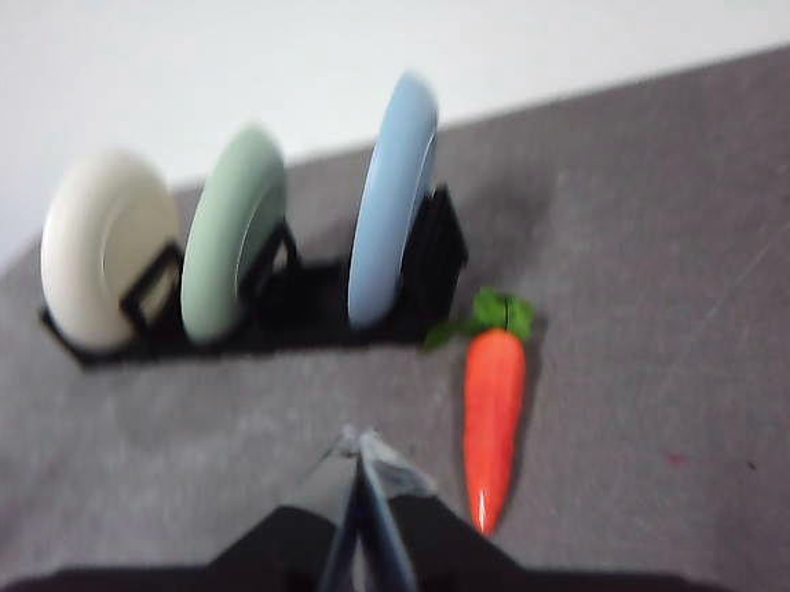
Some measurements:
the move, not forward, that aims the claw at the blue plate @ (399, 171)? right: 25 mm, up: 24 mm
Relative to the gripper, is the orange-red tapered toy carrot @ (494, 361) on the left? nope
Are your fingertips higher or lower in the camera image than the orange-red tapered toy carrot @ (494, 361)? lower
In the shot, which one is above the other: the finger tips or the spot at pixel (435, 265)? the spot at pixel (435, 265)
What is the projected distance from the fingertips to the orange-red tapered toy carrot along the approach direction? 257 mm
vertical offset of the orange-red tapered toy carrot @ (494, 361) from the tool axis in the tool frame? down: 95 mm
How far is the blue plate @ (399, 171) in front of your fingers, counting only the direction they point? 283 mm
